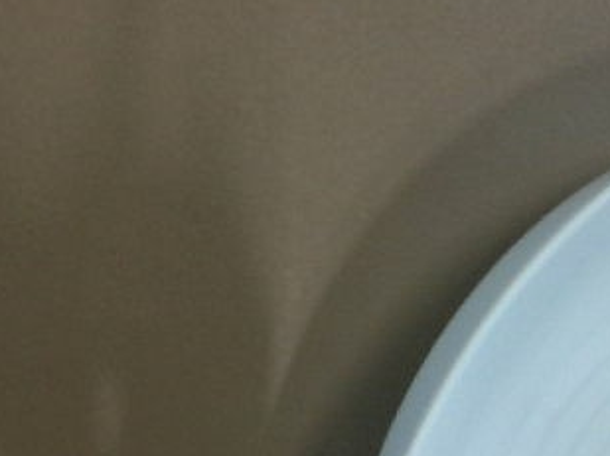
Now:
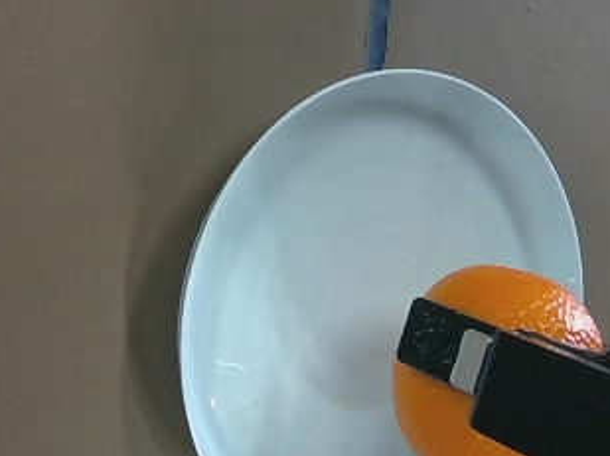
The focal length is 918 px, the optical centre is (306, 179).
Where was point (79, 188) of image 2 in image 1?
[185, 325]
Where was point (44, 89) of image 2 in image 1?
[123, 137]
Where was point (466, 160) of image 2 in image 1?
out of view
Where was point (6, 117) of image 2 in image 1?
[45, 194]
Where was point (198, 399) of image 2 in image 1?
out of view
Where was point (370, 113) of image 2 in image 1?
out of view
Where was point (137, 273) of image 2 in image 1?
out of view
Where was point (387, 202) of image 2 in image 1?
out of view
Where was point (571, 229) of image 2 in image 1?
out of view
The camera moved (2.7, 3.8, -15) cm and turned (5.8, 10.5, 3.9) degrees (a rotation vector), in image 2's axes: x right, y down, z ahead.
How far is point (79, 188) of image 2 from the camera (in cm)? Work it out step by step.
Match in image 1: (185, 325)
Lens distortion: small
Without the rotation = (185, 325) rotated by (-5.8, -10.5, -3.9) degrees = (17, 445)
Disparity in y = 445 − 188 = 257 px
Pixels from centre = 445 − 179 = 266 px
Depth = (focal length × move down − pixels from centre × move ahead) ÷ disparity = (918 × 3.8 − 266 × (-15)) ÷ 257 = (3488.4 − (-3990)) ÷ 257 = 7478.4 ÷ 257 = 29.1 cm
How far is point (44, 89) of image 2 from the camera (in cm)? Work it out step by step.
Match in image 1: (123, 137)
Lens distortion: small
Without the rotation = (123, 137) rotated by (-5.8, -10.5, -3.9) degrees = (-60, 250)
Disparity in y = 250 − 89 = 161 px
Pixels from centre = 250 − 179 = 71 px
Depth = (focal length × move down − pixels from centre × move ahead) ÷ disparity = (918 × 3.8 − 71 × (-15)) ÷ 161 = (3488.4 − (-1065)) ÷ 161 = 4553.4 ÷ 161 = 28.3 cm
